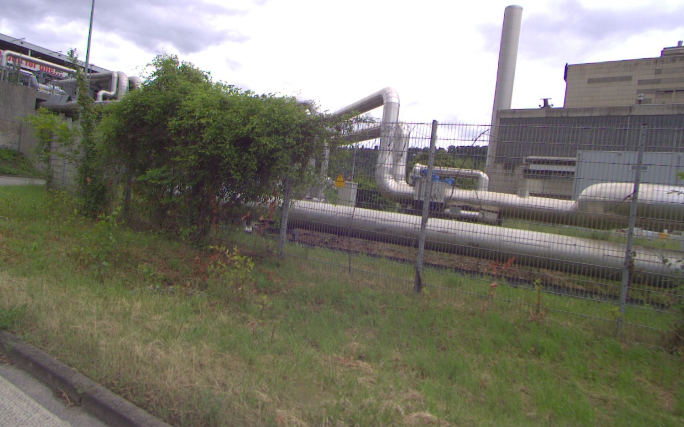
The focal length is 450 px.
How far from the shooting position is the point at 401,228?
10.8m

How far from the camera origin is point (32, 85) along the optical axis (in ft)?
133

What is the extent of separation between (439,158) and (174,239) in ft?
19.3

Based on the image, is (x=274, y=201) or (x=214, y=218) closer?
(x=274, y=201)

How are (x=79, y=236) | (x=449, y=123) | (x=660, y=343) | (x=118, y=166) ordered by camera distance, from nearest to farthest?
(x=660, y=343) → (x=449, y=123) → (x=79, y=236) → (x=118, y=166)

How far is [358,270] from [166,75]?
556cm

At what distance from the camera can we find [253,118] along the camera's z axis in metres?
8.53

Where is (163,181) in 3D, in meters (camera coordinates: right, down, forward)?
(-3.91, -0.67, 9.84)

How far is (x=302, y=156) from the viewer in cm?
774

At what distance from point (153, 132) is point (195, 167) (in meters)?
1.39

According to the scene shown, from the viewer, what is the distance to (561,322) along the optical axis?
18.3 ft

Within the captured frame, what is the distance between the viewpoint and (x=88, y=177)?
11651 mm

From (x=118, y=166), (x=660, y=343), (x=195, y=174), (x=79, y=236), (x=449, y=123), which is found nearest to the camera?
(x=660, y=343)

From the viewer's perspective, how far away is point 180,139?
27.3 ft

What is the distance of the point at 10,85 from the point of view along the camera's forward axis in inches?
1355

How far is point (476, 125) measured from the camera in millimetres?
6143

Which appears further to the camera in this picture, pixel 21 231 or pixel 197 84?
pixel 197 84

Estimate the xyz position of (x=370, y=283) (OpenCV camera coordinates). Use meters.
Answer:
(0.44, 1.04, 6.94)

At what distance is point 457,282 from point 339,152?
9.05 ft

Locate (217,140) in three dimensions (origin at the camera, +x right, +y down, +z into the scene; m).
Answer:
(-2.18, -1.24, 7.87)

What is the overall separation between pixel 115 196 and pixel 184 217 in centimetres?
370

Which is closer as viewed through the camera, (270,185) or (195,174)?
(270,185)

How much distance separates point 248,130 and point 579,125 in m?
4.95
